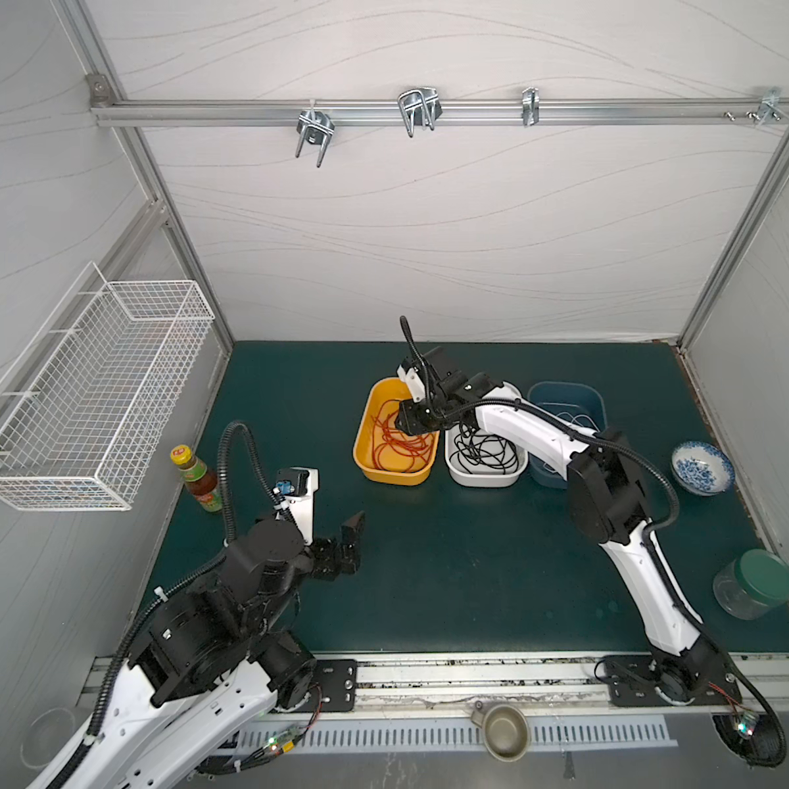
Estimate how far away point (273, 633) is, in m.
0.676
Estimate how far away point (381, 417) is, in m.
1.078
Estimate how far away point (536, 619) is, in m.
0.817
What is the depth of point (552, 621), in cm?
82.1
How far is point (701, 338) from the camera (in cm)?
122.6
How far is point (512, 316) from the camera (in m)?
1.205
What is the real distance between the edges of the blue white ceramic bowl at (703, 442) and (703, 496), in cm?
10.9
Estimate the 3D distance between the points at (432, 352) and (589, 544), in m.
0.375
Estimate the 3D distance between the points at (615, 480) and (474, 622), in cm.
37.2
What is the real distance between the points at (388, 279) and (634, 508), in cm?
73.7
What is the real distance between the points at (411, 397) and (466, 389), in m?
0.169
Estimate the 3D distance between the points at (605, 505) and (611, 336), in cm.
76.5
